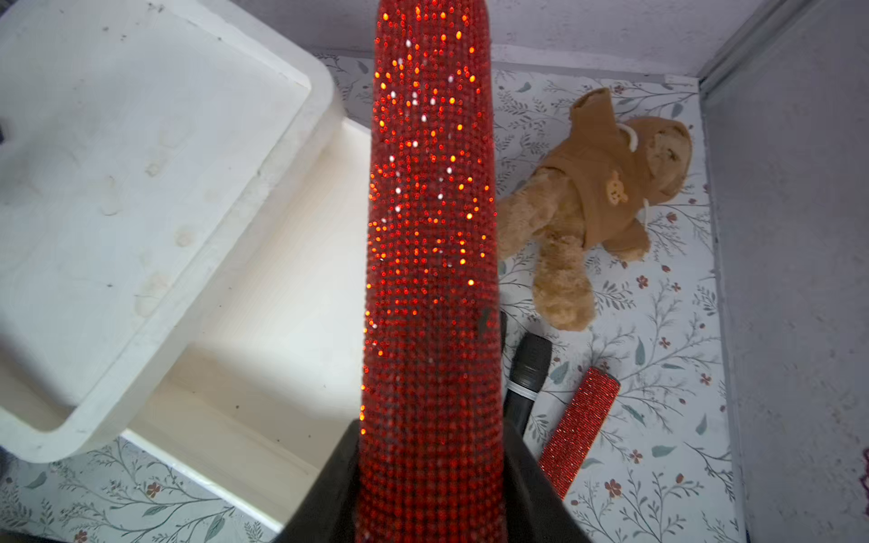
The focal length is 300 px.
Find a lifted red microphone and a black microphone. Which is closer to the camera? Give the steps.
Lifted red microphone: at (430, 282), depth ≈ 7.4 cm
Black microphone: at (526, 371), depth ≈ 36.6 cm
Comparison: 7.4 < 36.6
Closer: lifted red microphone
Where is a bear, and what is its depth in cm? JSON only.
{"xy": [587, 207], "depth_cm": 36.2}
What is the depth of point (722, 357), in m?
0.40
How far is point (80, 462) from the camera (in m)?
0.39
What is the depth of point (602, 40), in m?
0.49
